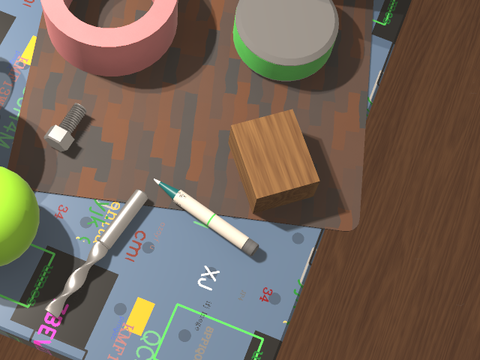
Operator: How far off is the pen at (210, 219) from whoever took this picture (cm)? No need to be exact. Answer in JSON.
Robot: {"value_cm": 69}
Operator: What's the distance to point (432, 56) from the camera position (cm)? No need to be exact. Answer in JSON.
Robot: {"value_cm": 149}
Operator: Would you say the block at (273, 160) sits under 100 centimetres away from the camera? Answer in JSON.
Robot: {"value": true}
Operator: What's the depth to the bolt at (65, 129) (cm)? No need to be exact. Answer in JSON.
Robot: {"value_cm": 71}
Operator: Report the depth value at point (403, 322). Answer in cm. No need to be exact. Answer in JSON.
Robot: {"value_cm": 132}
